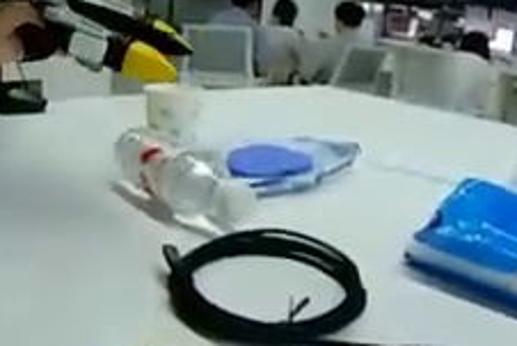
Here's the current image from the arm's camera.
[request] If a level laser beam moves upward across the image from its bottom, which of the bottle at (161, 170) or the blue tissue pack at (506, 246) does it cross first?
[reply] the blue tissue pack
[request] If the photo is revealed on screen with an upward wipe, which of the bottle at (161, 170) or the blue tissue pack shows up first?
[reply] the blue tissue pack
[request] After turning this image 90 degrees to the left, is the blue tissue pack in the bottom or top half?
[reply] top
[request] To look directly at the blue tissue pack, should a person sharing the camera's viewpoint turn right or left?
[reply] right
